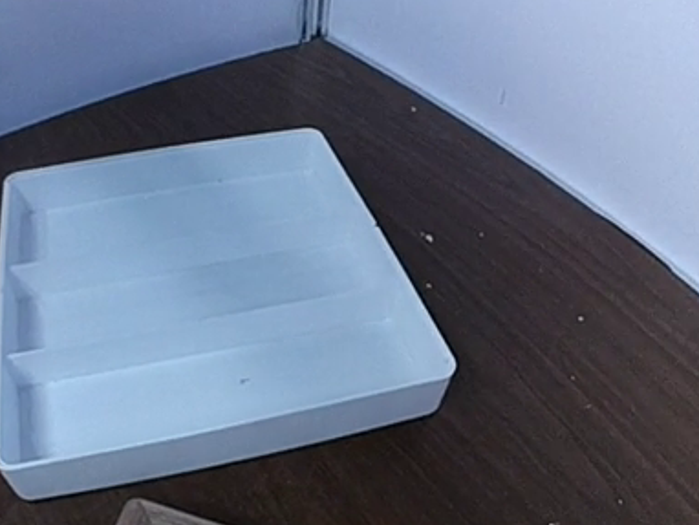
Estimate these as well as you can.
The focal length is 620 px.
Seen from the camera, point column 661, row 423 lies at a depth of 396 mm.
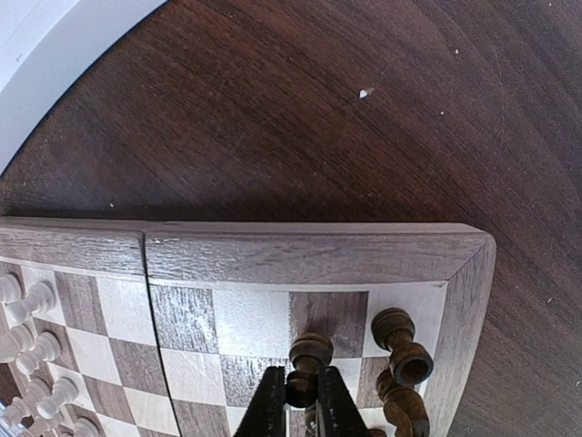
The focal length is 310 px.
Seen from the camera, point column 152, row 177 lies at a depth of 134 mm.
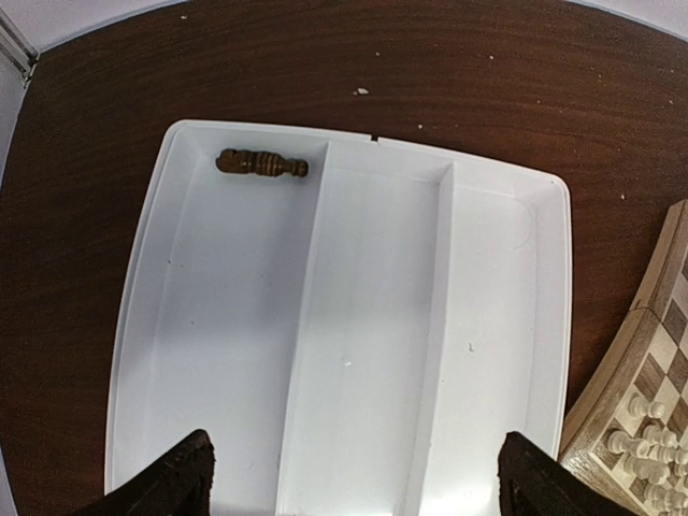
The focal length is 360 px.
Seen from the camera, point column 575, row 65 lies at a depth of 299 mm.
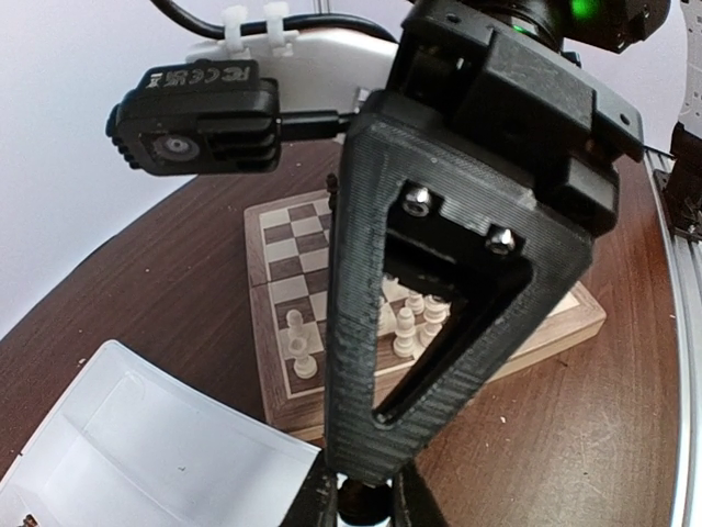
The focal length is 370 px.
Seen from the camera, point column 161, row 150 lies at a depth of 97 mm.
